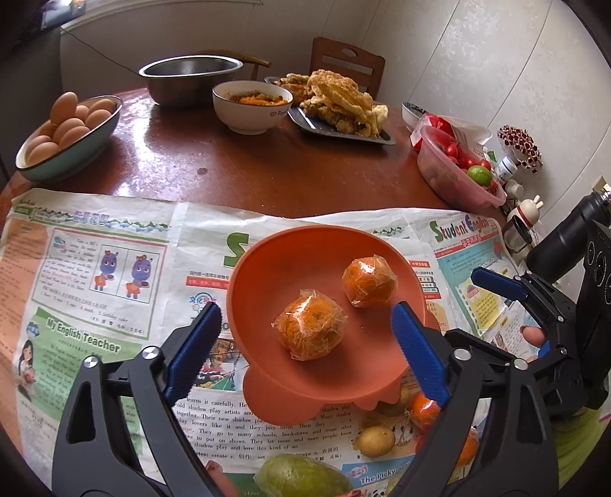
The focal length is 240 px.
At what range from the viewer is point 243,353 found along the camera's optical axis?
0.121 meters

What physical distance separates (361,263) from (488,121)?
940mm

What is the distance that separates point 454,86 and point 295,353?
1106 millimetres

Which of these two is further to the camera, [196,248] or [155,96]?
[155,96]

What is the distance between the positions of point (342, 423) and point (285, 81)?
1.800ft

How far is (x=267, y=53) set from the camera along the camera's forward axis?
84.7 centimetres

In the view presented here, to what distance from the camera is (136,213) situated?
17.1 centimetres

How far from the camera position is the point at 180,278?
0.524 feet

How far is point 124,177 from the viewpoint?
20.1 centimetres

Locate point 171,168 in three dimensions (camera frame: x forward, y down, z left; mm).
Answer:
(227, -86, 152)

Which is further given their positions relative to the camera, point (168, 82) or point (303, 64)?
point (303, 64)

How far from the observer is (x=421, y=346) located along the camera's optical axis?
77 mm

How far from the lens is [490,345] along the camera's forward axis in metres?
0.100

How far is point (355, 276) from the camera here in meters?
0.169

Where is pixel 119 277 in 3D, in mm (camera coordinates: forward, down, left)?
(143, 26, 147)

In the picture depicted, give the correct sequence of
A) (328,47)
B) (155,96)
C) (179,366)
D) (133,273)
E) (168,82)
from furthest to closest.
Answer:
(328,47) → (155,96) → (168,82) → (133,273) → (179,366)

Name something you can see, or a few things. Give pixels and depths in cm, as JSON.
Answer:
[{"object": "orange footed dish", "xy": [267, 249], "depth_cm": 17.2}]

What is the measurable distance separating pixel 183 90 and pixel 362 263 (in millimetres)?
349
